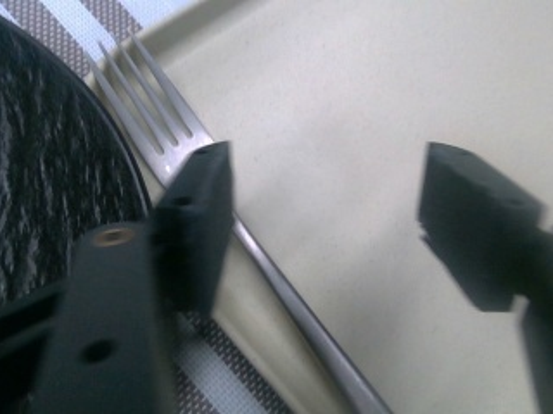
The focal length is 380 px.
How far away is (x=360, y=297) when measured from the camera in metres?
0.134

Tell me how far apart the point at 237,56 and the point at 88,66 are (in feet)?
0.180

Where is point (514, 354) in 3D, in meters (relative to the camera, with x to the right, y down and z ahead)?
(0.090, 0.056, 0.134)

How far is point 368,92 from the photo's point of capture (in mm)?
153

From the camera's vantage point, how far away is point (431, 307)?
13.5 centimetres

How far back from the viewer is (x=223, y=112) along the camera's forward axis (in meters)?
0.144

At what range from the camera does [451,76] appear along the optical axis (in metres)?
0.158

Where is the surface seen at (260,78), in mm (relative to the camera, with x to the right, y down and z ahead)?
(-6, -51, 149)

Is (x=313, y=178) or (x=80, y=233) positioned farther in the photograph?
(x=313, y=178)

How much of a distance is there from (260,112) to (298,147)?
0.78 inches

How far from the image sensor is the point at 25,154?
0.396 ft

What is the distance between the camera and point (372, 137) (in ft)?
0.487

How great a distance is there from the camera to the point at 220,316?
0.420 ft

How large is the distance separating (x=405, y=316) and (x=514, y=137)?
0.300 feet

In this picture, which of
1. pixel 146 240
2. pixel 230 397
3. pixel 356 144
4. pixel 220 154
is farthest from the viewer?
pixel 356 144

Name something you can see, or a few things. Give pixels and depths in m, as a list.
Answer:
- metal fork (284, 285): 0.131 m
- dark round plate (14, 156): 0.121 m
- beige tray (458, 78): 0.158 m

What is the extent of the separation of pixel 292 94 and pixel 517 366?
0.135 meters

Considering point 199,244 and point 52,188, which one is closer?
point 199,244
